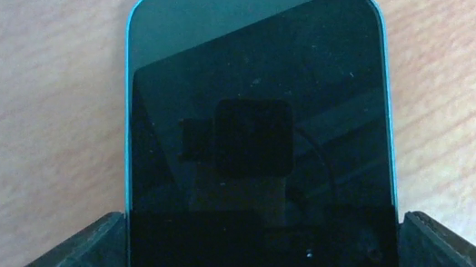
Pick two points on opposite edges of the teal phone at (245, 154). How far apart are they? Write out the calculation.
True size ≈ 7.4 cm
Edges: (126, 156), (392, 152)
Size in the image = sqrt((392 - 126)^2 + (156 - 152)^2) = 266 px
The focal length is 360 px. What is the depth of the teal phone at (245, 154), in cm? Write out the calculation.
Depth = focal length * true size / size in the image = 360 * 7.4 / 266 = 10.0 cm
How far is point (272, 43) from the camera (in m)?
0.100
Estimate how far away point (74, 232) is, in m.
0.098
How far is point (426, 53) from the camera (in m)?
0.105
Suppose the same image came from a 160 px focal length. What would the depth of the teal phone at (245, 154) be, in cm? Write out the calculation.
Depth = focal length * true size / size in the image = 160 * 7.4 / 266 = 4.5 cm
